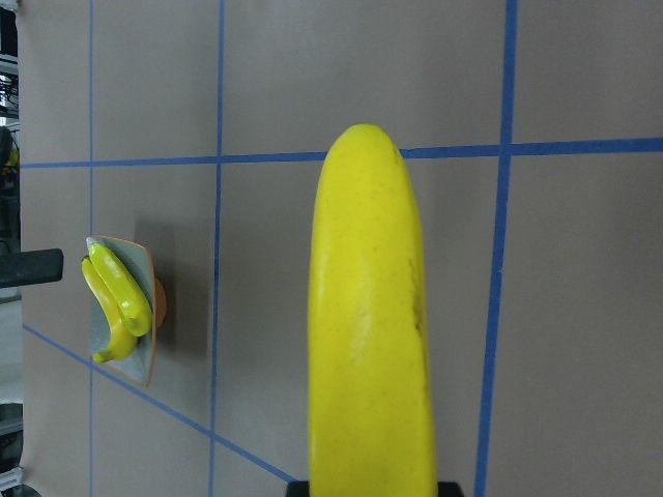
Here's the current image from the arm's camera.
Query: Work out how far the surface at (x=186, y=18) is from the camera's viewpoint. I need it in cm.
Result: It's about 70.5 cm away.
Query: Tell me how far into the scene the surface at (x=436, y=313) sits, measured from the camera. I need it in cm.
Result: Roughly 46.1 cm.
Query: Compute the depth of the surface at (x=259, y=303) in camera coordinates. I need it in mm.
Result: I'd estimate 627 mm.
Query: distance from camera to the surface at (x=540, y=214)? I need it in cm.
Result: Close to 39.6 cm.
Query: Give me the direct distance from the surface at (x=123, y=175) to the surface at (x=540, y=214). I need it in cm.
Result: About 71.2 cm apart.
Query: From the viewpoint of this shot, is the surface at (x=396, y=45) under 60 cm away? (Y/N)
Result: Y.
